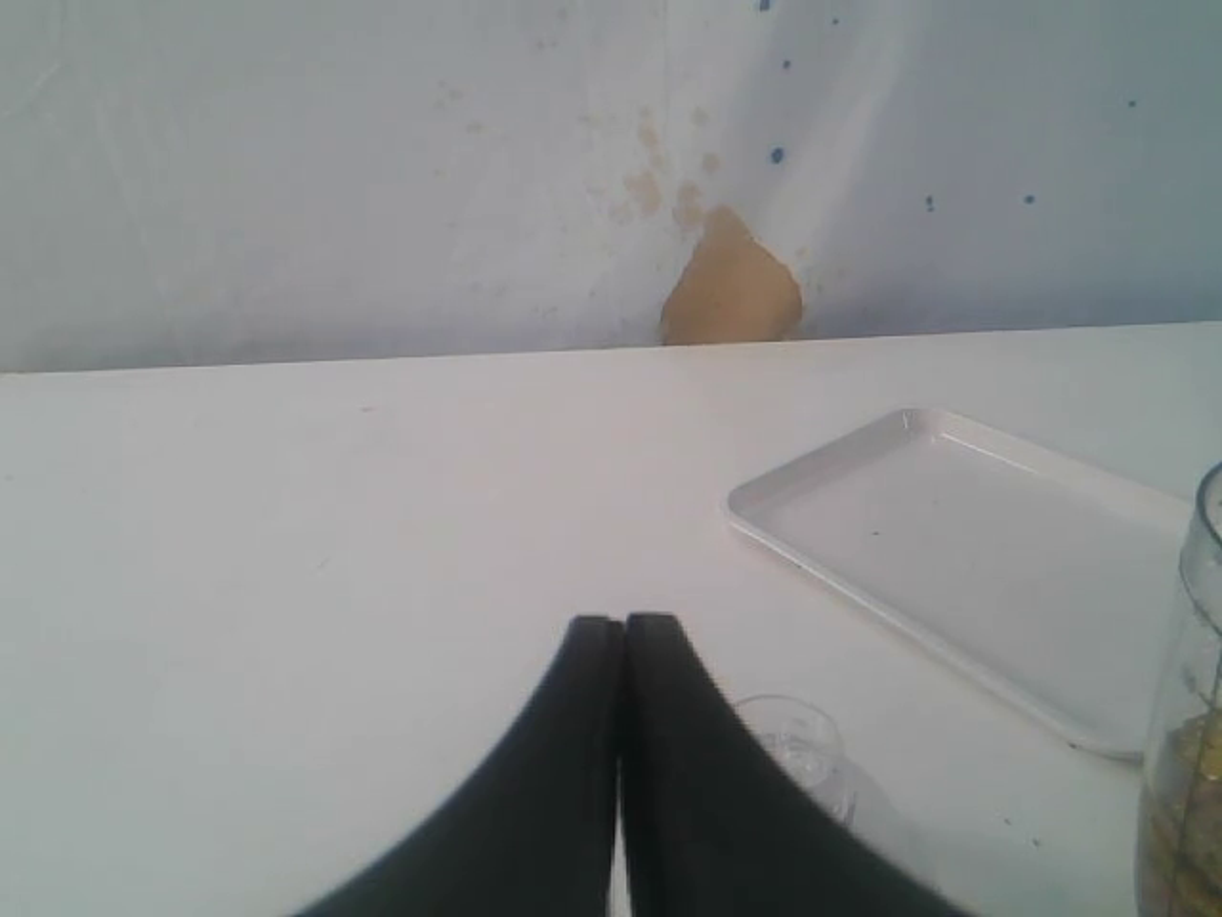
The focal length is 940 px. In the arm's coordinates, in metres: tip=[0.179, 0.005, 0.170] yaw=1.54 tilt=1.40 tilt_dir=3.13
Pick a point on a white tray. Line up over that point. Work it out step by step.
White tray: at (1024, 562)
Spot straight below the gripper: below the picture
Offset right in the picture: about 0.182 m
Offset up in the picture: about 0.268 m
Picture right, in the arm's axes = (cos(yaw), sin(yaw)) = (cos(1.54), sin(1.54)) = (0.031, 1.000)
Picture up, in the arm's axes = (-sin(yaw), cos(yaw)) = (-1.000, 0.031)
Move = offset right * picture right + offset up * picture up = 0.182 * (0.031, 1.000) + 0.268 * (-1.000, 0.031) = (-0.262, 0.190) m
Goal = tip + move = (0.179, 0.005) + (-0.262, 0.190) = (-0.083, 0.195) m
Distance to move = sqrt((-0.262)^2 + 0.190^2) = 0.324 m
Lined up already (within 0.02 m)? 0.324 >= 0.02, so no
